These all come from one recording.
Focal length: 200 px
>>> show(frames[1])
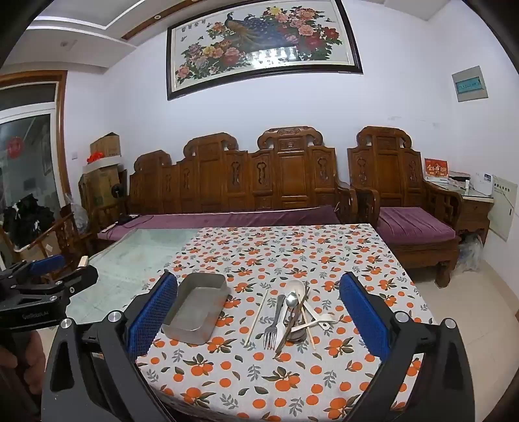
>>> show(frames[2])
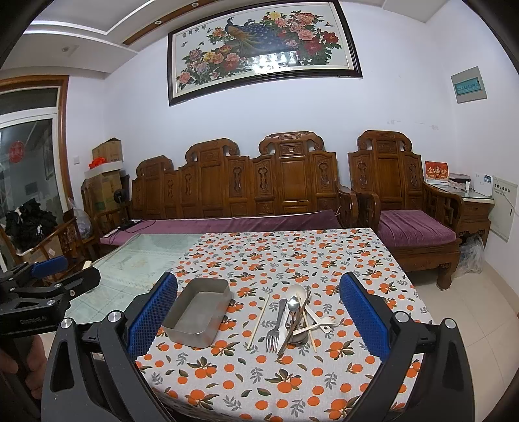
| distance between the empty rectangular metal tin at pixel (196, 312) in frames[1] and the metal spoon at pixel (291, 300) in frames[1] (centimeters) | 24.3 |
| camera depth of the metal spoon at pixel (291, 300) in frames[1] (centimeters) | 45.3 |
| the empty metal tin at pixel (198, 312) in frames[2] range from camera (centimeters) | 48.1 |
